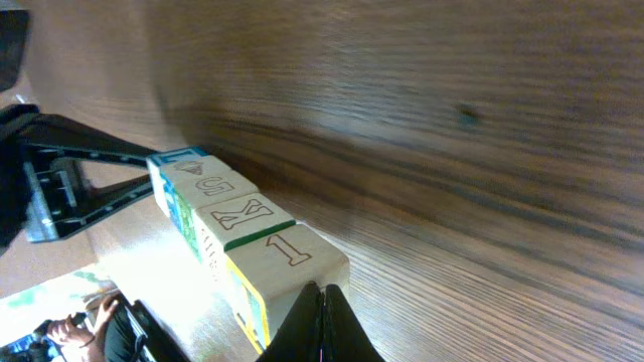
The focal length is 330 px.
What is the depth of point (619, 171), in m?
0.070
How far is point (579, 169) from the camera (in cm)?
7.5
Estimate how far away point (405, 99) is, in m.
0.100
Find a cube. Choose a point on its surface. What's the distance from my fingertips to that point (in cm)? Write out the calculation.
Where the fingertips would meet: pixel (318, 299), depth ≈ 9.5 cm
Cube: pixel (292, 257), depth ≈ 10.4 cm
Forward = object depth - fingertip depth = 10.4 - 9.5 = 0.9 cm
Right of the fingertips ≈ -0.8 cm
Down from the fingertips ≈ -1.0 cm
Straight-line distance = √(forward² + right² + down²) = √(0.9² + (-0.8)² + (-1.0)²) = 1.6 cm
